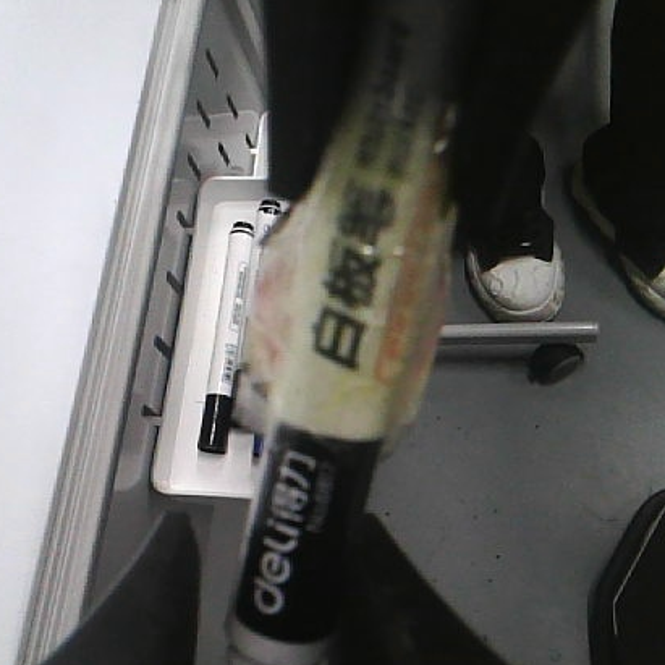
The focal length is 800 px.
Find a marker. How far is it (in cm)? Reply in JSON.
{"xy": [219, 406], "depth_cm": 43.9}
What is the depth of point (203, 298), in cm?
46.5
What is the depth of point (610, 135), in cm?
101.4
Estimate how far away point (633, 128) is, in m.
0.947
